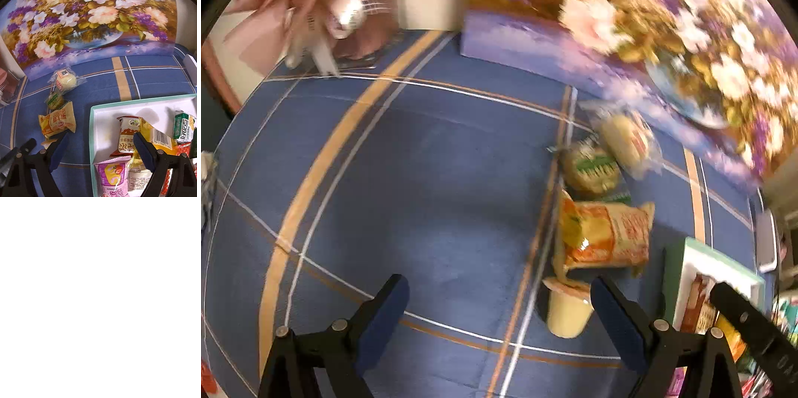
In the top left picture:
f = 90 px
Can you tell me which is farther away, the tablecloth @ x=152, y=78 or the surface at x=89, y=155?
the tablecloth @ x=152, y=78
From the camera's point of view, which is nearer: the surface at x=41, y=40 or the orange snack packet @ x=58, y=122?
the orange snack packet @ x=58, y=122
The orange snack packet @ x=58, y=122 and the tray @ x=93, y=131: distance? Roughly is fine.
3 inches
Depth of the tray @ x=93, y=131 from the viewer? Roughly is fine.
7 inches
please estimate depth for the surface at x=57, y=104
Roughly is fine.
9 inches
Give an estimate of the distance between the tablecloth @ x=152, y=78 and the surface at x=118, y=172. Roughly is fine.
9 inches
